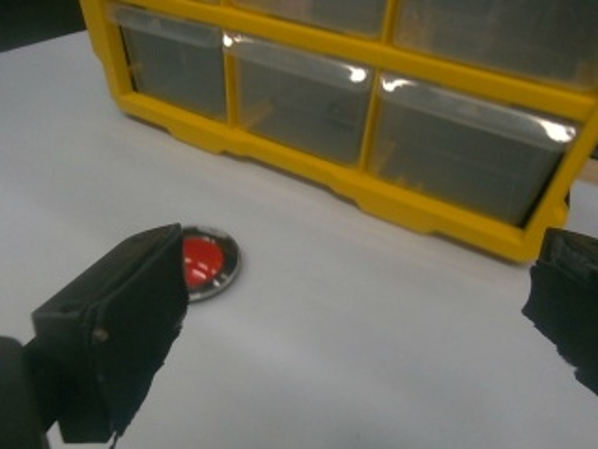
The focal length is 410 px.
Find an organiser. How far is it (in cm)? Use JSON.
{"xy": [438, 105], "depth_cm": 24.3}
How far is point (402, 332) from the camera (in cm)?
23.7
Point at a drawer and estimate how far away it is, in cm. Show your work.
Position in the image: (468, 150)
Edges: (379, 128), (550, 176)
Apparent span = sqrt((550 - 379)^2 + (176 - 128)^2) = 178 px
Physical span: about 11.1 cm
Distance = focal length * physical span / apparent span = 410 * 11.1 / 178 = 25.6 cm
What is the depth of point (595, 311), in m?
0.074
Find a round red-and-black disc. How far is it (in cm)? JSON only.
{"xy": [212, 251], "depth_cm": 26.1}
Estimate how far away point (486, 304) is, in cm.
25.7
